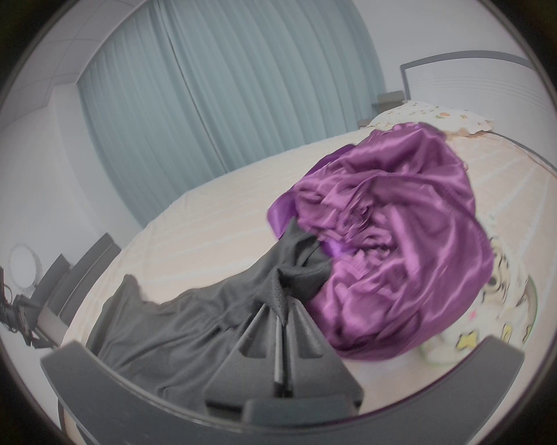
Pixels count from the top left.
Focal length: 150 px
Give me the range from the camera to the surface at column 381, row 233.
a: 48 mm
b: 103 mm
b: 103 mm
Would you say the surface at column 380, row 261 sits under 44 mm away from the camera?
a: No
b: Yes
a: No
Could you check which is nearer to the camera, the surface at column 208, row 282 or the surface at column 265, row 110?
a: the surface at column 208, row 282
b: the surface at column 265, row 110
a: the surface at column 208, row 282
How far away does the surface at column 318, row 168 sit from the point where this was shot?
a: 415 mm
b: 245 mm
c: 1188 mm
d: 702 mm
b: 245 mm
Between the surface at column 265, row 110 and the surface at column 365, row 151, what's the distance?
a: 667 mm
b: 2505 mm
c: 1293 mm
c: 1293 mm
